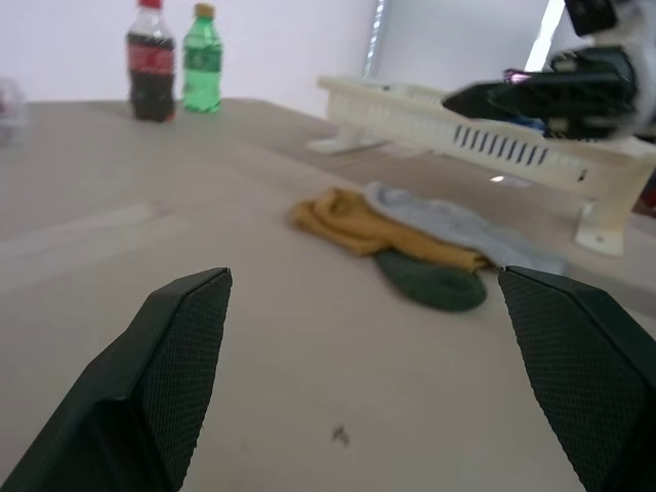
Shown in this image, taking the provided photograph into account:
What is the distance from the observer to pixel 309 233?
34.5 cm

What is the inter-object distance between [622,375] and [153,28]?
63.1cm

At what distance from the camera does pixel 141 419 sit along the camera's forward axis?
5.8cm

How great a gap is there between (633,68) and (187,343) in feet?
1.045

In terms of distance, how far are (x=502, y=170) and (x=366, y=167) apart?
193 millimetres

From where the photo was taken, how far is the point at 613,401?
0.205ft

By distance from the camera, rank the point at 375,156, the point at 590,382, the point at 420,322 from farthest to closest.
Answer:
the point at 375,156 > the point at 420,322 > the point at 590,382

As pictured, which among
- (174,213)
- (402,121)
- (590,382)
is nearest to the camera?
(590,382)

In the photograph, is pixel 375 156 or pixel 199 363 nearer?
pixel 199 363

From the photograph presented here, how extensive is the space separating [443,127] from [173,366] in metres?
0.425

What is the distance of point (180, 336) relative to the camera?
0.071 metres

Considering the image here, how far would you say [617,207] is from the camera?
413mm

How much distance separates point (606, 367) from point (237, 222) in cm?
30.8

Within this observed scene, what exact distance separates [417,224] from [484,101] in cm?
10.7

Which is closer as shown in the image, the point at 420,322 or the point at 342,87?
the point at 420,322

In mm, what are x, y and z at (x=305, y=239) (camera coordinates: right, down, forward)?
(-21, -5, 335)

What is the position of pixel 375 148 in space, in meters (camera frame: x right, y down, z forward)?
(0.073, -0.161, 0.662)

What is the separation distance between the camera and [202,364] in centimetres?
8.2

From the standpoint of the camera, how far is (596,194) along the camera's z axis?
1.288ft

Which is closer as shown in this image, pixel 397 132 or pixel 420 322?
pixel 420 322

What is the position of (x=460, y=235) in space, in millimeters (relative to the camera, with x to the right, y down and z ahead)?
(105, -8, 325)

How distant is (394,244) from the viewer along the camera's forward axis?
0.307m

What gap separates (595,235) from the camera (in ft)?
1.453
